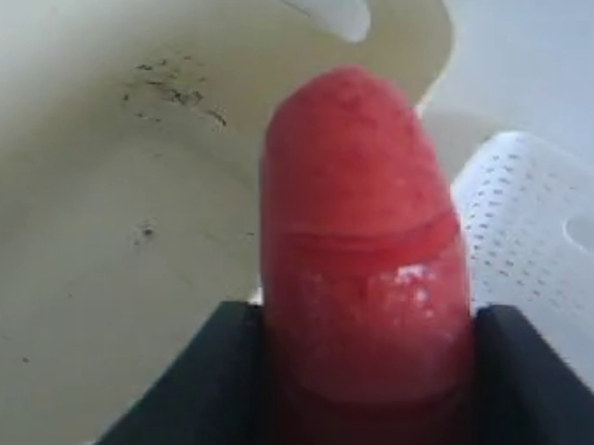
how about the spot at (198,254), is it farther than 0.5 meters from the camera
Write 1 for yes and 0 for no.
0
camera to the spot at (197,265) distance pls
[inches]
15.8
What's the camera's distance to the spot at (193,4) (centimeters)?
41.0
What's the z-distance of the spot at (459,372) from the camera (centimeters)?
10.2
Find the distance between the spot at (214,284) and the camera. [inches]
15.6
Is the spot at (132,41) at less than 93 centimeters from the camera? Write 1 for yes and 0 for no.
1
